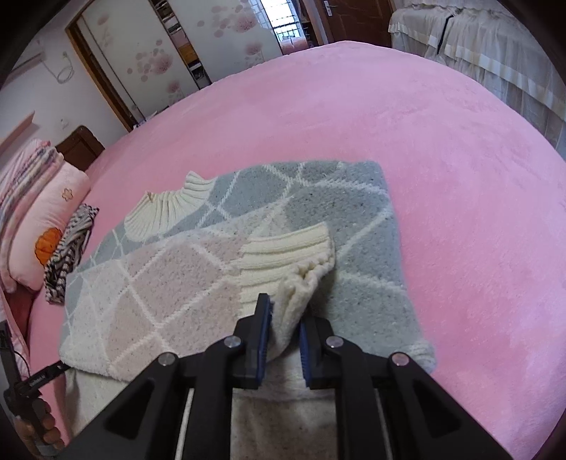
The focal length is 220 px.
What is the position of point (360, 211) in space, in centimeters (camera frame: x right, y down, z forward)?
(5.1, -2.1, 13.8)

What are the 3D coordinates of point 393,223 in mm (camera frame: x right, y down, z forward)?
(71, -13, 127)

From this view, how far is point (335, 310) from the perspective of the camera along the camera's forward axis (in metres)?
0.105

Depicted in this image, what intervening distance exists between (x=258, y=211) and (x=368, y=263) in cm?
10.3

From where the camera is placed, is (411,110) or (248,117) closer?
(411,110)

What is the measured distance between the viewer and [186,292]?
0.481 ft

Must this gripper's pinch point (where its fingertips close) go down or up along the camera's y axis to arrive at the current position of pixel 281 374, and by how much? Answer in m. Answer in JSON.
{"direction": "down", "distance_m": 0.030}

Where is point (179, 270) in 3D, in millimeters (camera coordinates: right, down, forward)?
(-86, 22, 162)

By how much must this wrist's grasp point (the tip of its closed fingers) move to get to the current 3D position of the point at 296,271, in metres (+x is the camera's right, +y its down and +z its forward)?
(0.005, -0.023, -0.021)

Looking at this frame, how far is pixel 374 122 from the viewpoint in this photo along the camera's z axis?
0.222m

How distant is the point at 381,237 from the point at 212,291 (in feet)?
0.383

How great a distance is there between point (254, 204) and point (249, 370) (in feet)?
0.497

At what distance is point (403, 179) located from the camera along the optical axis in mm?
160

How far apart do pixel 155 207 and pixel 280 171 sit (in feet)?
0.595

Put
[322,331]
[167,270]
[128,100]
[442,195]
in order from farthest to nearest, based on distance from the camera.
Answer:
[128,100], [167,270], [442,195], [322,331]

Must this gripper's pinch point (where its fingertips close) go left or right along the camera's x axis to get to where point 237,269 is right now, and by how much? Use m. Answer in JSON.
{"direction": "left", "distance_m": 0.033}

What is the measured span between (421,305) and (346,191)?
3.68 inches

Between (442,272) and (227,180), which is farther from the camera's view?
(227,180)

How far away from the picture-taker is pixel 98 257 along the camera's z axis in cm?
25.3

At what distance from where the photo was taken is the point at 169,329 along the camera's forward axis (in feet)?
0.429

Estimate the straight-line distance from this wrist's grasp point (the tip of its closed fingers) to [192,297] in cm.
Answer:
6.8

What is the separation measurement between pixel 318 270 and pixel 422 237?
83mm

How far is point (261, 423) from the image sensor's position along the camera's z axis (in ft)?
0.298

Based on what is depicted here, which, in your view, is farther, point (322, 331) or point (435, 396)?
point (322, 331)

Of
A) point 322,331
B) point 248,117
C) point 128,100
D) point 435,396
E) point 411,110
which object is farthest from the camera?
point 128,100

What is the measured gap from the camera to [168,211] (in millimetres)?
239

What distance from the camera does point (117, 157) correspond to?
0.812m
